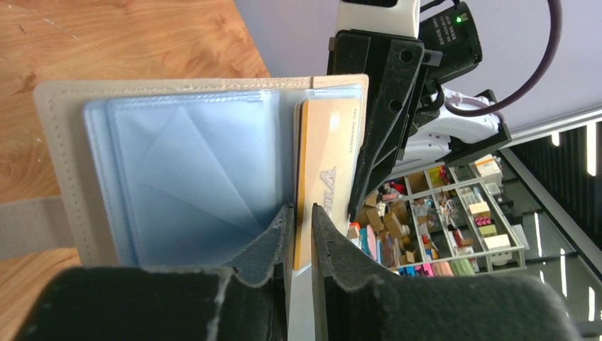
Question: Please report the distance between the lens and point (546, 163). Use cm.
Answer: 450.5 centimetres

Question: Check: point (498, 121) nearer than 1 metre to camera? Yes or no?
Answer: yes

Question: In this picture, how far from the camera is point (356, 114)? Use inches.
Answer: 6.2 inches

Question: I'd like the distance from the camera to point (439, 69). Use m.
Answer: 0.284 metres

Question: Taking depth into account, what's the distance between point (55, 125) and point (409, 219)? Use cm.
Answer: 540.1 centimetres

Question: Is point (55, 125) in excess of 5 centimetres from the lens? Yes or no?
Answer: yes

